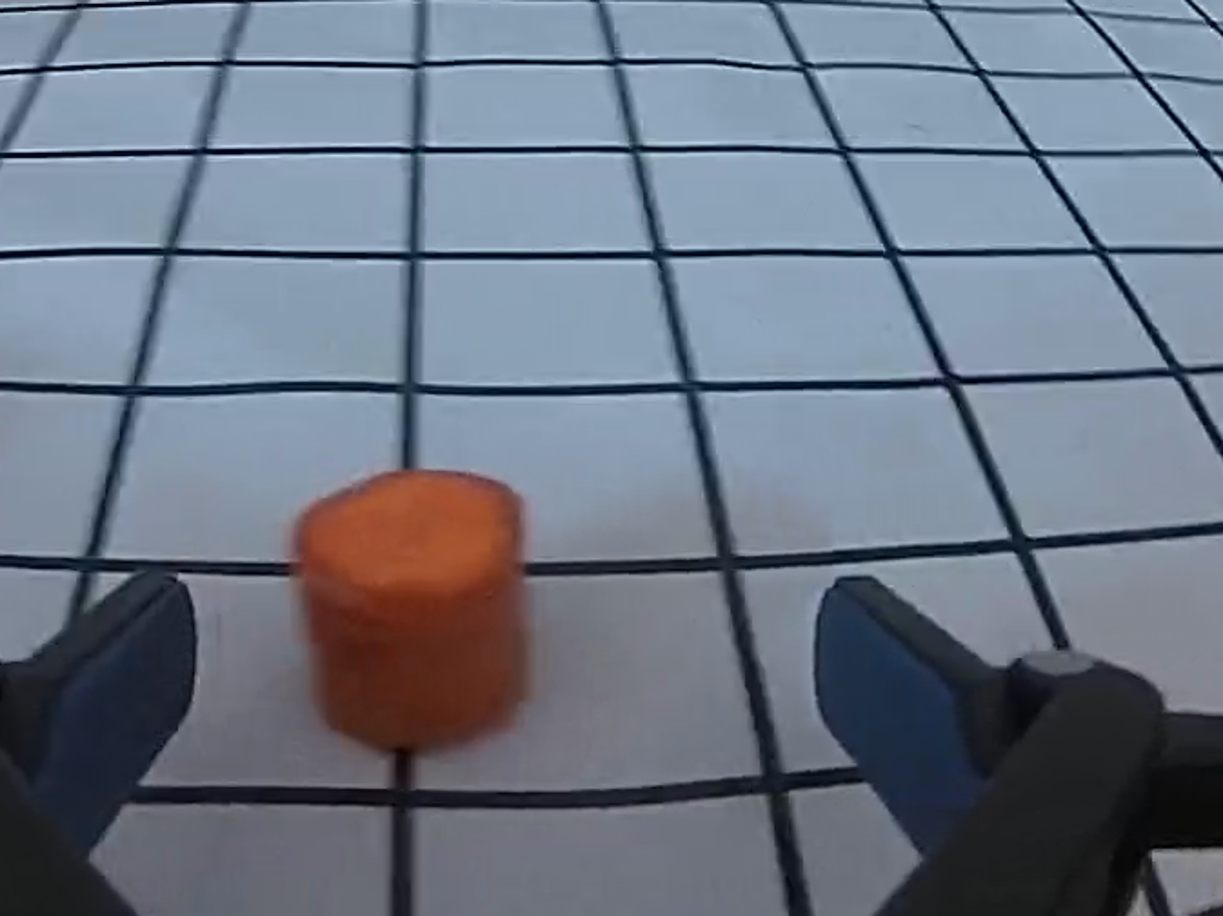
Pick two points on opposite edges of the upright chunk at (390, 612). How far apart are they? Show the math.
Actual size ≈ 2.8 cm
Edge pixels: (304, 616), (527, 607)
Apparent size = √((527 - 304)² + (616 - 607)²) = 223 px
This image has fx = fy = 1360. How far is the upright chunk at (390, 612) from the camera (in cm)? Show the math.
Distance from the camera = focal length × actual size / apparent size = 1360 × 2.8 / 223 = 17.1 cm
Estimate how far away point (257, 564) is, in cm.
19.7
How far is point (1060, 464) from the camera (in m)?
0.218
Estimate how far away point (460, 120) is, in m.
0.307
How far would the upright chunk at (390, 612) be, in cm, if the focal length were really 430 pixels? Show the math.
Distance from the camera = focal length × actual size / apparent size = 430 × 2.8 / 223 = 5.4 cm
